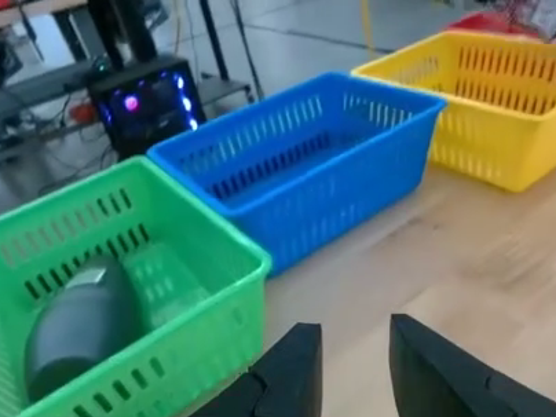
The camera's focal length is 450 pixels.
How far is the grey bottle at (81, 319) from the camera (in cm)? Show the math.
Real span ≈ 6.0 cm
Edge pixels: (24, 355), (134, 287)
Apparent span = sqrt((134 - 24)^2 + (355 - 287)^2) = 129 px
Distance from the camera = focal length * real span / apparent span = 450 * 6.0 / 129 = 20.9 cm
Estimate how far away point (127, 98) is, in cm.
220.6
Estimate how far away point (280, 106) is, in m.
0.311
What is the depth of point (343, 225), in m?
0.265
